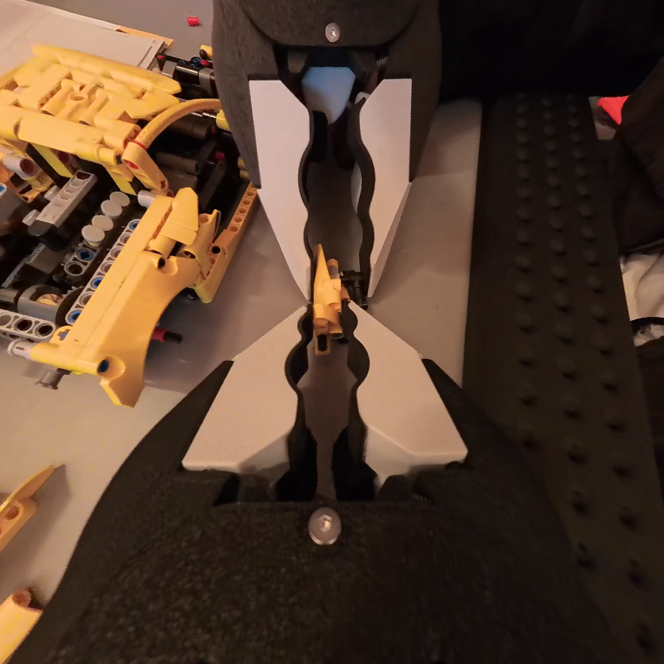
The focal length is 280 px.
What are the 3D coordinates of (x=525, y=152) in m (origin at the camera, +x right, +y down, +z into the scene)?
(0.156, -0.145, 0.225)

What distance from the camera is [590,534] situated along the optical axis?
12.6cm

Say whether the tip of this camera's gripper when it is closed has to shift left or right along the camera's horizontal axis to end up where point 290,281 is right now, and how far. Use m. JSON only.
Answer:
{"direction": "left", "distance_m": 0.026}

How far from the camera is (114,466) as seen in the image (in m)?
0.131

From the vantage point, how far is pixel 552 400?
148 millimetres

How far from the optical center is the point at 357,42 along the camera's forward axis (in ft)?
0.365

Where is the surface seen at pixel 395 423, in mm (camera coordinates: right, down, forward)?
(17, 24, 73)

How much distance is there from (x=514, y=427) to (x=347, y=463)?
87 mm

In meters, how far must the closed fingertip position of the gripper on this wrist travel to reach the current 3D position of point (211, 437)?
0.098

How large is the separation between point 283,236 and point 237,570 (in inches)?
5.20

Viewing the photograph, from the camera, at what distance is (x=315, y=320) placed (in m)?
0.133

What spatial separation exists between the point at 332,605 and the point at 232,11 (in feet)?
0.587

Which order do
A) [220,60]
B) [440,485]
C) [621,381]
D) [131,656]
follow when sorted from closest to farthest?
1. [131,656]
2. [440,485]
3. [220,60]
4. [621,381]

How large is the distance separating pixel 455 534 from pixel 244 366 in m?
0.070

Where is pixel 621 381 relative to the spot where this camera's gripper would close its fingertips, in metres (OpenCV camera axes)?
(0.163, 0.042, 0.004)

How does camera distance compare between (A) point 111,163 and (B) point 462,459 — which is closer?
(B) point 462,459

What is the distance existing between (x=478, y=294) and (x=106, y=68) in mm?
230

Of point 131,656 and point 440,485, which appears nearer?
point 131,656

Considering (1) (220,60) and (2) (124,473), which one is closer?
(2) (124,473)

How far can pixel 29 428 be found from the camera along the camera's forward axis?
132 millimetres

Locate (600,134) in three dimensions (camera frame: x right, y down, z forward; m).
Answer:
(0.254, -0.187, 0.264)

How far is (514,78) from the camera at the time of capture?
0.246 meters

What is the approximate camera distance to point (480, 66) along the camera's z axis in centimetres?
23.5

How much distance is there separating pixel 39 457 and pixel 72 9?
1.258ft

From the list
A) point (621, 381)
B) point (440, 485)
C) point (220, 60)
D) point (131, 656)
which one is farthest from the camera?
point (621, 381)

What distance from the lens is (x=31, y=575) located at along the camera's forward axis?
0.113 metres

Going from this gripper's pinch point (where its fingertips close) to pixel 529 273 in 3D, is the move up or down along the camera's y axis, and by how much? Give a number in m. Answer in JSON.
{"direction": "up", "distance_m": 0.023}
